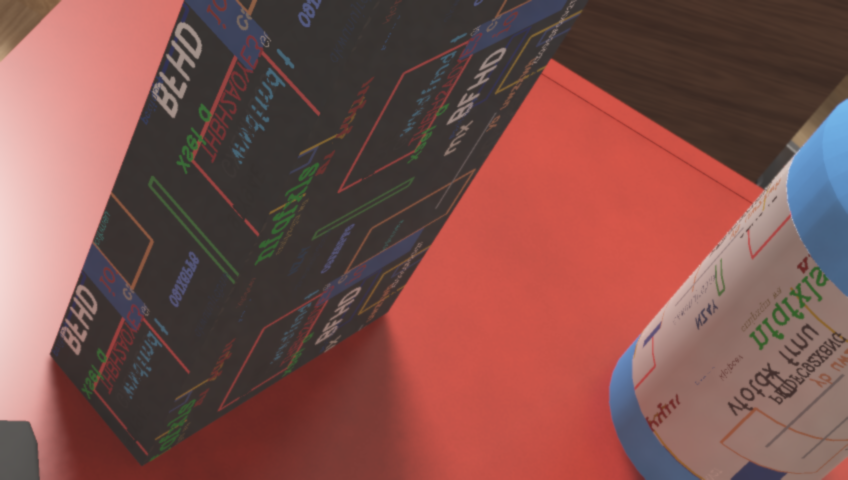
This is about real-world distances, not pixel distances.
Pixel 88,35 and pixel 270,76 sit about 193 millimeters from each other.
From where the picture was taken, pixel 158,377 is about 389 millimeters away.
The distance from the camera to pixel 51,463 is 404 millimeters.
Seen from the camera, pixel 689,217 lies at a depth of 544 millimeters.
